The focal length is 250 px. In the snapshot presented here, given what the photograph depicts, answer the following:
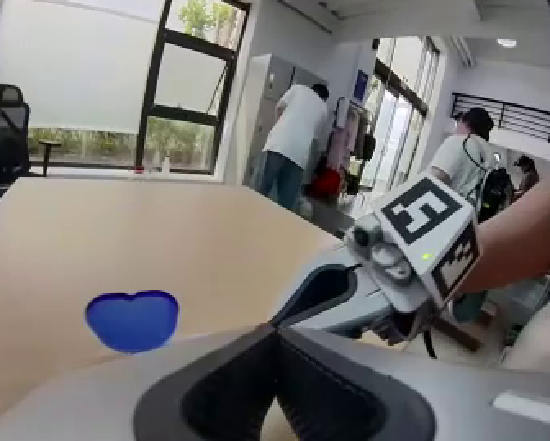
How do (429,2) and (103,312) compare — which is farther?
(429,2)

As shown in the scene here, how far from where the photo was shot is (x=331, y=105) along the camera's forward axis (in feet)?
12.441

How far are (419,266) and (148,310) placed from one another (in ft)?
1.093

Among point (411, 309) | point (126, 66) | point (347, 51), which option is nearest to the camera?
point (411, 309)

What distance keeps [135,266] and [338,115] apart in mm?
3920

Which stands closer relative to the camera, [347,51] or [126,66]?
[126,66]

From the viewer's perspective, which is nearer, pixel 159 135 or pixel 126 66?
pixel 126 66

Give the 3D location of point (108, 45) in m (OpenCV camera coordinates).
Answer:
(-1.845, -1.928, 2.038)

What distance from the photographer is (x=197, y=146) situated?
325.4cm

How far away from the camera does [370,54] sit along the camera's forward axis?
13.139 feet

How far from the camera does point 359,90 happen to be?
13.725 ft

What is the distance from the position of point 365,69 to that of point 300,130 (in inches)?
119.05

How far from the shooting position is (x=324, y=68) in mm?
3526

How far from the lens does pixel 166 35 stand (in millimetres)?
2317

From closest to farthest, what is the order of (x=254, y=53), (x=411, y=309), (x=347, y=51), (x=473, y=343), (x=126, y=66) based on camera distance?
(x=411, y=309)
(x=473, y=343)
(x=126, y=66)
(x=254, y=53)
(x=347, y=51)

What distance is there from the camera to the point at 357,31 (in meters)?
2.944

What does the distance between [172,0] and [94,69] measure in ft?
4.035

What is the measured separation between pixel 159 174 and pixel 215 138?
976 mm

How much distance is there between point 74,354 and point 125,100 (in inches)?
120.96

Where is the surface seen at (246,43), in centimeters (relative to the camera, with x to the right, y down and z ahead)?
(-36.7, -230.0, 275.6)

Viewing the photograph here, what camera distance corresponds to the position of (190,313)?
0.391m

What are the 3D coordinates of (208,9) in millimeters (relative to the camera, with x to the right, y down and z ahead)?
(-833, -2666, 2447)

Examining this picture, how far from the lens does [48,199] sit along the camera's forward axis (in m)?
0.593
